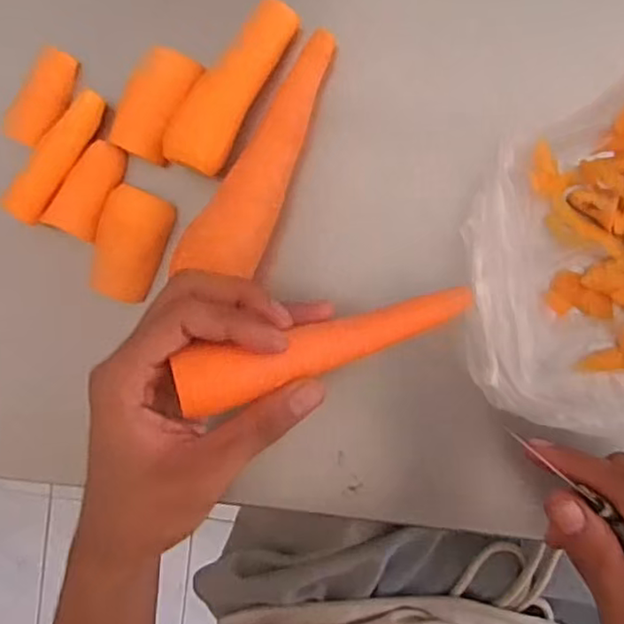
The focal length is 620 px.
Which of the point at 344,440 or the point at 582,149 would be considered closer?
the point at 582,149

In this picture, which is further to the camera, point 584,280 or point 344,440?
point 344,440

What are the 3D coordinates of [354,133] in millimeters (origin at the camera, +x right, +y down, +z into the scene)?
(74, -302, 1039)

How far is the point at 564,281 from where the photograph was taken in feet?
1.178

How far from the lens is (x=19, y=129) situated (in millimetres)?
394

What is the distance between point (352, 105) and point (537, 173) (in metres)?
0.739

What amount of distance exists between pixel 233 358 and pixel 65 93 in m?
0.236

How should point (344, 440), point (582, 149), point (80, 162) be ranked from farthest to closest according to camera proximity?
point (344, 440) > point (80, 162) > point (582, 149)

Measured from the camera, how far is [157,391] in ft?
0.909

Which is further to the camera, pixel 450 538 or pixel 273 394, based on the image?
pixel 450 538

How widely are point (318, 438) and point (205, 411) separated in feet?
1.608

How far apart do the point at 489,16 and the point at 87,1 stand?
58.7 cm

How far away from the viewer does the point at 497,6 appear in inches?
35.08

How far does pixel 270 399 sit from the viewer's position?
0.919ft

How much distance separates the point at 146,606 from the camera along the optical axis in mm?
344

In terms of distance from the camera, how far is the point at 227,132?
1.193 feet

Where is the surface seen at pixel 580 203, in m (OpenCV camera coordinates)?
(0.157, -0.063, 0.349)

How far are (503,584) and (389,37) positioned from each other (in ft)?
2.723

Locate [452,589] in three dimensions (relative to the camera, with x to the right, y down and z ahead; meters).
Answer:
(0.100, 0.197, 0.430)

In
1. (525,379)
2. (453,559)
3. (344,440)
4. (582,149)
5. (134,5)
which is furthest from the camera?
(134,5)

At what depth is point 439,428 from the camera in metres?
0.730

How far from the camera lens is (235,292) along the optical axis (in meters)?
0.292

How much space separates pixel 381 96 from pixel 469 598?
802mm
